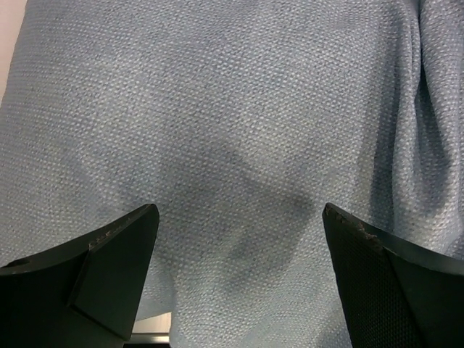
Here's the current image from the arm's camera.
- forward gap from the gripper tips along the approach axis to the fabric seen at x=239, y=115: 4.0 cm
